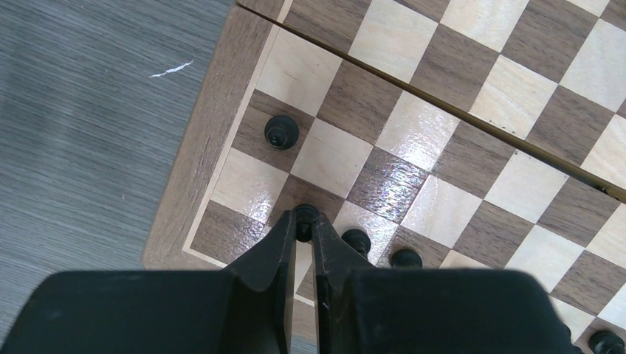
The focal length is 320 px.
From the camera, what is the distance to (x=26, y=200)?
19.0 cm

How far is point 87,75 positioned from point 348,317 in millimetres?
193

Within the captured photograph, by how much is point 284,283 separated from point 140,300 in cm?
6.5

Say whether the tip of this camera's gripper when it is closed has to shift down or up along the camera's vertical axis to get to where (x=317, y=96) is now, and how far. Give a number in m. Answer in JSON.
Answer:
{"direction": "up", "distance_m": 0.057}

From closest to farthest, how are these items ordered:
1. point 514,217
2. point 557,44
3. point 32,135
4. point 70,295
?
1. point 70,295
2. point 557,44
3. point 514,217
4. point 32,135

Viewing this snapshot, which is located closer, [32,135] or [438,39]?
[438,39]

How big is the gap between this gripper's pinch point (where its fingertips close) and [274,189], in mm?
21

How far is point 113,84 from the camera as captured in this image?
0.565 ft

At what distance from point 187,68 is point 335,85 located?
83 millimetres

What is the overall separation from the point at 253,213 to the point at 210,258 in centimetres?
3.5

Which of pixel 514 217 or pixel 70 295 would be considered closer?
pixel 70 295

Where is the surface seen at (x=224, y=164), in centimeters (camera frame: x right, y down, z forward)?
(-4.1, -0.8, 15.5)

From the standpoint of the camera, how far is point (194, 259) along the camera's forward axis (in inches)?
6.62

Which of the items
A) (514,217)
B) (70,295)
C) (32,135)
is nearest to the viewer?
(70,295)

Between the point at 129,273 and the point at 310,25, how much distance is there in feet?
0.431

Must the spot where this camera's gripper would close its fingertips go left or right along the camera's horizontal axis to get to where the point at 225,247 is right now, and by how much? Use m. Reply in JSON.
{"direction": "left", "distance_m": 0.040}

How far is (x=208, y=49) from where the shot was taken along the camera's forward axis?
0.167 m

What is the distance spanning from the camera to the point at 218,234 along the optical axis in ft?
0.539

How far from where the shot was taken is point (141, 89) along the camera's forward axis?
0.566ft

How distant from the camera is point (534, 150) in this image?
150mm

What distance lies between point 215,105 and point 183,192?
0.046 meters

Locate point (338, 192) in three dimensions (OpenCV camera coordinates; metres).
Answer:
(0.014, 0.005, 0.157)

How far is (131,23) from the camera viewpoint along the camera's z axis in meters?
0.164

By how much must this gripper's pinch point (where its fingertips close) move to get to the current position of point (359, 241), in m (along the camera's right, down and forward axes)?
(0.028, 0.012, 0.008)

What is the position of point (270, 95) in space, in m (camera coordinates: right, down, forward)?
(-0.018, -0.039, 0.146)

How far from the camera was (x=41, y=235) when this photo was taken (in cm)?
19.5
